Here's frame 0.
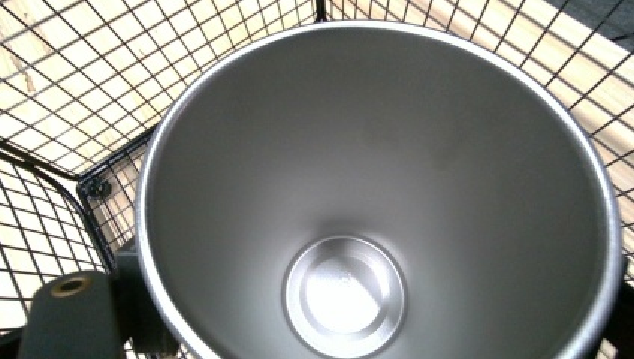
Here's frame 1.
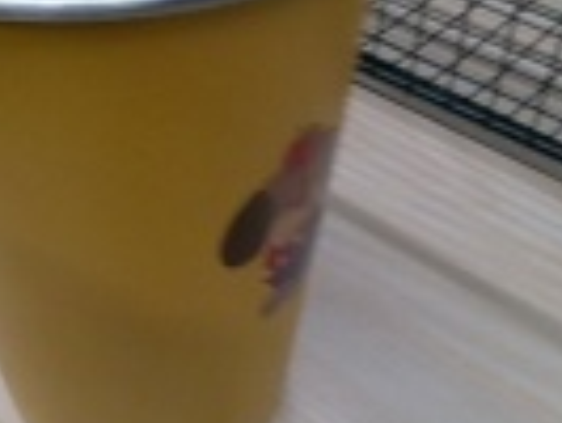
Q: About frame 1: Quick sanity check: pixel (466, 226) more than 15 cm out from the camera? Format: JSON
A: {"value": true}
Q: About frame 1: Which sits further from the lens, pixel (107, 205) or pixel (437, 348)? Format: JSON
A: {"value": "pixel (437, 348)"}
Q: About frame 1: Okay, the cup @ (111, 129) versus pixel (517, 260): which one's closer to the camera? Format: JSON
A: {"value": "cup @ (111, 129)"}
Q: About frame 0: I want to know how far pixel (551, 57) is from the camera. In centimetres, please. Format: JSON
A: {"value_cm": 21.0}
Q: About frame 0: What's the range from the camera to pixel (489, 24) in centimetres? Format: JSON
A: {"value_cm": 22.4}
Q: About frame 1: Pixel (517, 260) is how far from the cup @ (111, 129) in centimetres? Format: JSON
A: {"value_cm": 14.5}
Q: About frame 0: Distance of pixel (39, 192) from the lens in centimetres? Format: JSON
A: {"value_cm": 20.8}
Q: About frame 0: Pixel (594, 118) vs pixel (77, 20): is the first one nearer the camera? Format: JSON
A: {"value": true}
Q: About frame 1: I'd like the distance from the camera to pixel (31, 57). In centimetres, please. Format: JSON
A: {"value_cm": 10.0}
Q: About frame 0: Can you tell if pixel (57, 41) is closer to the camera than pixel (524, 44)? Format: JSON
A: {"value": false}
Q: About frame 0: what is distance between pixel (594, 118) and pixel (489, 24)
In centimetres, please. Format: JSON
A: {"value_cm": 9.0}
